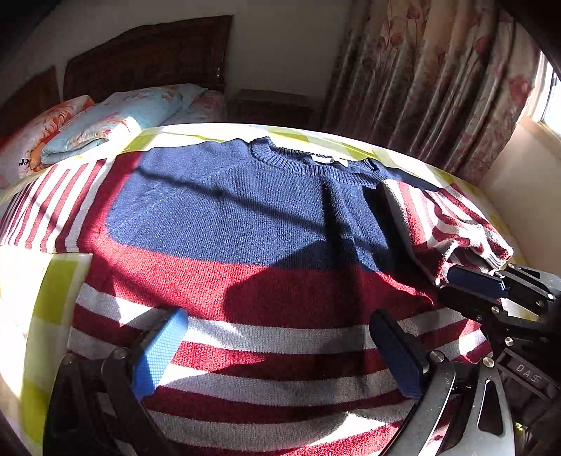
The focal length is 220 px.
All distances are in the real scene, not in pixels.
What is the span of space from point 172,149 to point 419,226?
10.68 inches

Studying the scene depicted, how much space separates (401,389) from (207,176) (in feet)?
0.68

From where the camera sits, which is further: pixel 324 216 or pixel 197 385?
pixel 324 216

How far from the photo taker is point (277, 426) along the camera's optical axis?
3.02 inches

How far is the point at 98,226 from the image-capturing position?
0.13m

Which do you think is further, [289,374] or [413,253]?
[413,253]

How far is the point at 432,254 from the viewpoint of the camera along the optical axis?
0.453 feet

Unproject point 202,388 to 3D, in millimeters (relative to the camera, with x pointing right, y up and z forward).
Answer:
(-38, -71, 84)

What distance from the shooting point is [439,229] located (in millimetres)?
168

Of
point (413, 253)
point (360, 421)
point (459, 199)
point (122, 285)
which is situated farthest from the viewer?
point (459, 199)

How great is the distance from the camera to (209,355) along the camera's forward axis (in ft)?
0.32

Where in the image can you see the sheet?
(53, 298)

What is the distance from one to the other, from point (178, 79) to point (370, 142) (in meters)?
1.23

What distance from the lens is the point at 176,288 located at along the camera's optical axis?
116mm

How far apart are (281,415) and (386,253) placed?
13.6 cm

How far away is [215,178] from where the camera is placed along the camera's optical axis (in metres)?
0.19

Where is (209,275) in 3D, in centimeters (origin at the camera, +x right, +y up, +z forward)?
(-4.2, -2.0, 12.6)

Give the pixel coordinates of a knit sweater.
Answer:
[228,210]

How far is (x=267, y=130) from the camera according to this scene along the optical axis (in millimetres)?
281
